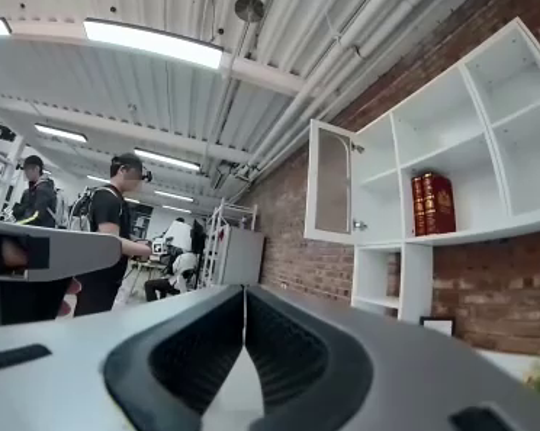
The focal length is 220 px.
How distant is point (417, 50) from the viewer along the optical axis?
107.8cm

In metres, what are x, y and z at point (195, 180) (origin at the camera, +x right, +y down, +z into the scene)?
(-1.593, -0.725, 4.451)

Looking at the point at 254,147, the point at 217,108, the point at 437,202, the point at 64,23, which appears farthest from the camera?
the point at 254,147

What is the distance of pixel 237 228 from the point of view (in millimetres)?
3053

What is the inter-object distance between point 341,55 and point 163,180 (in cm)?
423.3

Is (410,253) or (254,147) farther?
(254,147)

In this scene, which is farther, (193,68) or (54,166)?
(54,166)

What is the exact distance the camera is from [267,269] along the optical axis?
2.98 metres

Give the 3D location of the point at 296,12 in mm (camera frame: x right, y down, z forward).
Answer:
(257, -1546, 1267)

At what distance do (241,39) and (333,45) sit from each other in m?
0.79

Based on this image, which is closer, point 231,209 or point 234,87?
point 234,87

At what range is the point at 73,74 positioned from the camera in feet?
6.11

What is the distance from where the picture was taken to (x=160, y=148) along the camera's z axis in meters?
3.67

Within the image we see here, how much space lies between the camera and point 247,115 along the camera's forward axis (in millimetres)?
2724

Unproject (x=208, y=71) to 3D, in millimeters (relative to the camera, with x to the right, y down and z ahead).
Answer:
(-636, -1523, 1955)

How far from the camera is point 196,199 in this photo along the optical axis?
4670mm

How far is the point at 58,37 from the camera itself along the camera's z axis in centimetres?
107.9

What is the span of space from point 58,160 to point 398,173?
643.3 centimetres

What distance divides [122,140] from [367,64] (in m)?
4.00

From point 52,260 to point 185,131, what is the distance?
369.1 cm

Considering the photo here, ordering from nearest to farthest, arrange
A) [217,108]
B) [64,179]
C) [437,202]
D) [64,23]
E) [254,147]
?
[437,202], [64,23], [217,108], [254,147], [64,179]

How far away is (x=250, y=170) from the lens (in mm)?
3707

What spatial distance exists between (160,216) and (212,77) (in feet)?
11.63
